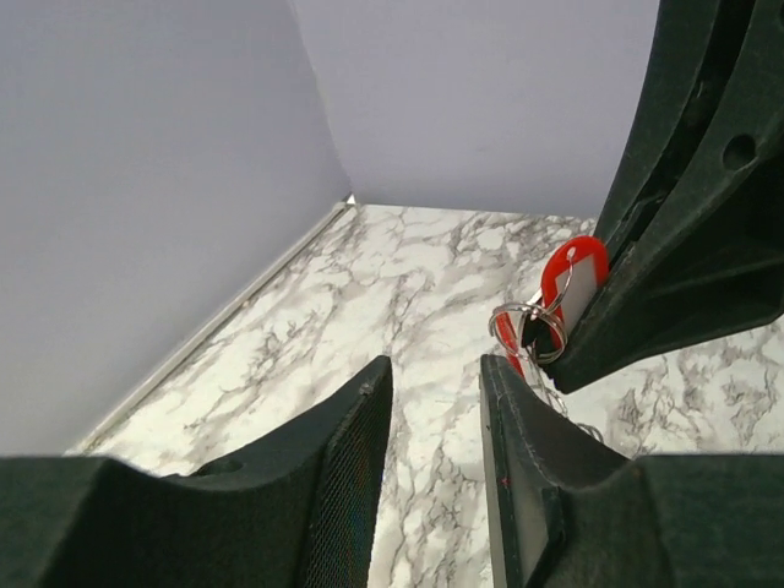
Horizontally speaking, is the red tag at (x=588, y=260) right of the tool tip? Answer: yes
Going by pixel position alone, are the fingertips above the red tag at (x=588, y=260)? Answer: no
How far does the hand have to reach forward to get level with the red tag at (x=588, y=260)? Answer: 0.022 m
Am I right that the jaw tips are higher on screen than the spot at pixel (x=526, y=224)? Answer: no
